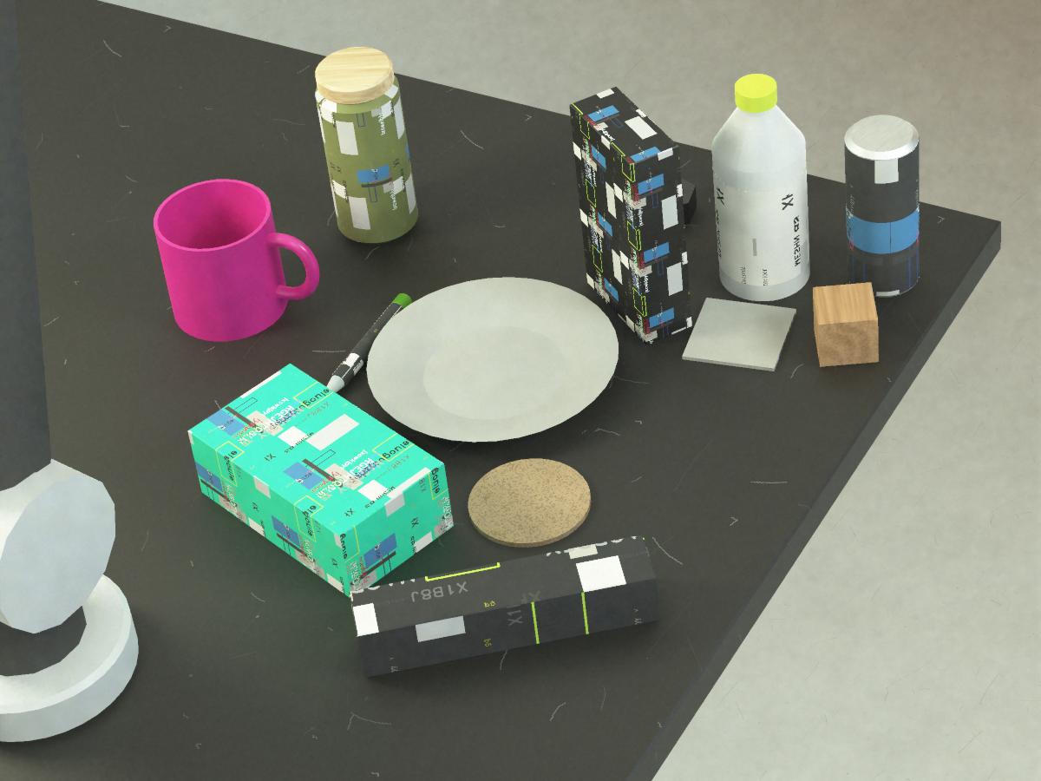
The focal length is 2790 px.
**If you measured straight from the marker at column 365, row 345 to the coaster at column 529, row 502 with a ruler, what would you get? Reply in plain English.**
In the real scene, the marker at column 365, row 345 and the coaster at column 529, row 502 are separated by 0.21m, point to point.

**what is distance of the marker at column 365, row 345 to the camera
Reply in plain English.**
The marker at column 365, row 345 is at a depth of 2.07m.

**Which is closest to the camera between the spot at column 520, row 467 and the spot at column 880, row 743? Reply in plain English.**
Comparing how far the spot at column 520, row 467 and the spot at column 880, row 743 are from the camera, the nearer is the spot at column 520, row 467.

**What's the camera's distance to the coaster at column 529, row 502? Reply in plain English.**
From the look of it, the coaster at column 529, row 502 is 1.93m from the camera.

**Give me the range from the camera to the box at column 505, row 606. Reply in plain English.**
Looking through the camera, the box at column 505, row 606 is about 1.81m away.

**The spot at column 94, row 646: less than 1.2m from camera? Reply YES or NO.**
NO.

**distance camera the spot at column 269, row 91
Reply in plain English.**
The spot at column 269, row 91 appears at a camera distance of 2.35m.

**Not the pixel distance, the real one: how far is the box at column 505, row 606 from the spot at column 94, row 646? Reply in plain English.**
Measured point to point, the box at column 505, row 606 and the spot at column 94, row 646 are 0.27m apart.

